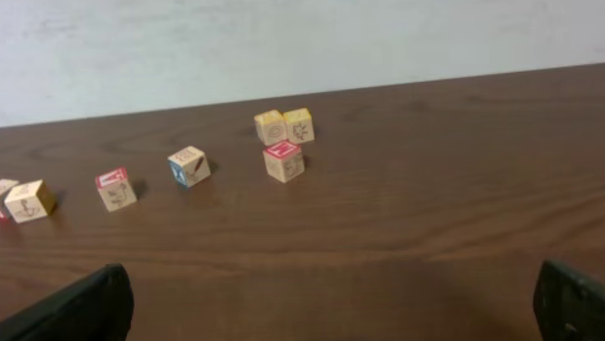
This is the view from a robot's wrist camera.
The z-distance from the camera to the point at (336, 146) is 47.3 centimetres.
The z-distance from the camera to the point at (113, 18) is 57.7 centimetres.
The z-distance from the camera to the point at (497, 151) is 41.4 centimetres.
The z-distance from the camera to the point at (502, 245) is 31.1 centimetres.
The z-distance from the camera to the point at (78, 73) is 62.7 centimetres.
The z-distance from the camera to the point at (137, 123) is 61.6 centimetres.
